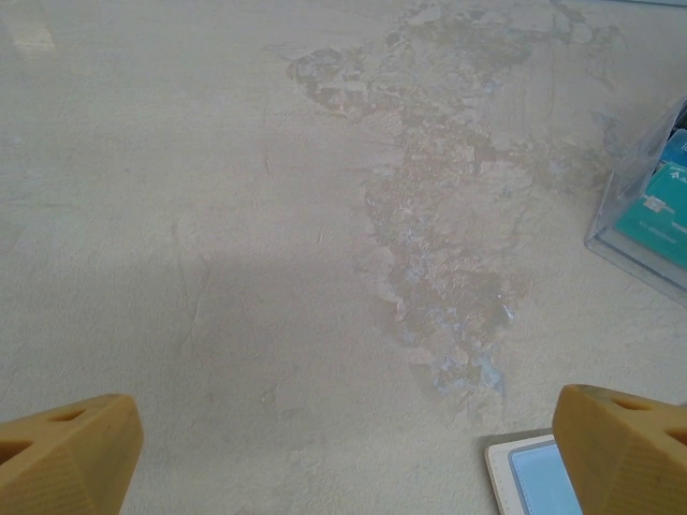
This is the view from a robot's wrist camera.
I want to know how far the surface at x=558, y=314 is from the camera.
Around 27 cm
Camera distance of the surface at x=99, y=56?
Around 31 cm
how far is it the surface at x=61, y=105 to the surface at x=540, y=18
Around 46 cm
